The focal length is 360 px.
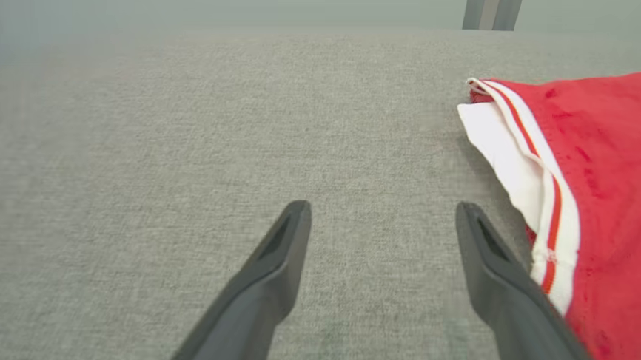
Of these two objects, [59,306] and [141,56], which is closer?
[59,306]

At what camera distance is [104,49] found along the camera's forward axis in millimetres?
368

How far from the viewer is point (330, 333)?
5.46 inches

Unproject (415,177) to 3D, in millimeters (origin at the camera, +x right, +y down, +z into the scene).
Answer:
(52, -2, 191)

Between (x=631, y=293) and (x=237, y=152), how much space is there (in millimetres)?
203

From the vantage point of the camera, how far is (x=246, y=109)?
0.25m

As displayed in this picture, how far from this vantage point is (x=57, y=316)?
0.16 metres

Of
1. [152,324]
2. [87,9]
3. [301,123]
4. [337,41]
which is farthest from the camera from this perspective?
[87,9]

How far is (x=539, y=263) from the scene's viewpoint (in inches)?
5.00

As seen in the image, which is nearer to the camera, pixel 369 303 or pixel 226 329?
pixel 226 329

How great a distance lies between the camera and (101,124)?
0.26 m

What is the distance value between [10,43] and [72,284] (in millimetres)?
823

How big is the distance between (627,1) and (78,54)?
2.686 ft

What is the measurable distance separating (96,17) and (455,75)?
0.70 metres

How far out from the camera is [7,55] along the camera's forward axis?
30.43 inches

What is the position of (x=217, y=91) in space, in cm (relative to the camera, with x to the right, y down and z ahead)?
(-7.3, -6.5, 27.6)

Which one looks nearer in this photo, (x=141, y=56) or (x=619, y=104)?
(x=619, y=104)

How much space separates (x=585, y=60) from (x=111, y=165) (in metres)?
0.36

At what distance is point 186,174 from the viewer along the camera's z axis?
21.1 cm

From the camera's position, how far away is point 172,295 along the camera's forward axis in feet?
0.52

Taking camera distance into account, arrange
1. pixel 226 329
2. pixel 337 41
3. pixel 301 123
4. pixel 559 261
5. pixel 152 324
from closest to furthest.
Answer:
pixel 226 329, pixel 559 261, pixel 152 324, pixel 301 123, pixel 337 41

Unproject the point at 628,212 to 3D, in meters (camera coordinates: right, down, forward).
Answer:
(0.131, 0.014, 0.135)

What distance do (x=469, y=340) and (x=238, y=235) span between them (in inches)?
4.40
